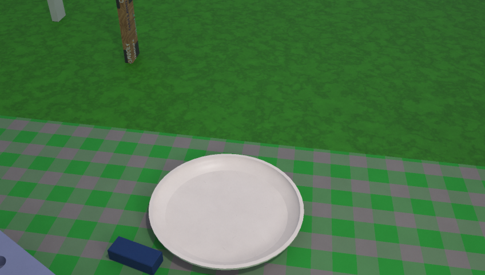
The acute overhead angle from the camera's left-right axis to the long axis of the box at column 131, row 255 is 22 deg.
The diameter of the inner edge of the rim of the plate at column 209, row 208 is 0.173 m.
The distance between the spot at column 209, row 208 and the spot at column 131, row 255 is 0.110 m.
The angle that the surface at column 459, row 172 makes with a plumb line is 90 deg.
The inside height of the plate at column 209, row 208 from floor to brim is 0.013 m.
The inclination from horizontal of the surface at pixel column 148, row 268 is 89 deg.
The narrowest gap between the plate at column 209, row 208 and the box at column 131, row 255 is 0.006 m.
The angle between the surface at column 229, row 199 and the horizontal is 0 deg.
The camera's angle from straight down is 52 deg.
